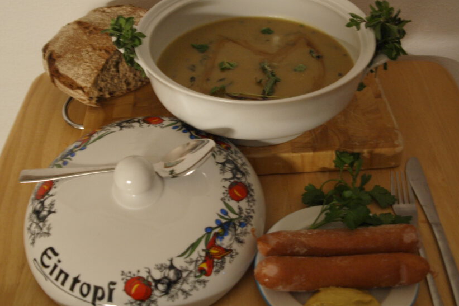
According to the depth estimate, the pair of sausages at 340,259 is 0.618 meters from the camera.
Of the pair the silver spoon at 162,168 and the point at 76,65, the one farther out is the point at 76,65.
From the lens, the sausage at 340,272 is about 0.611 meters away.
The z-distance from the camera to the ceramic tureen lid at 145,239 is 0.603 meters.
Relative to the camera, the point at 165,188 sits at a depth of 0.633 meters.
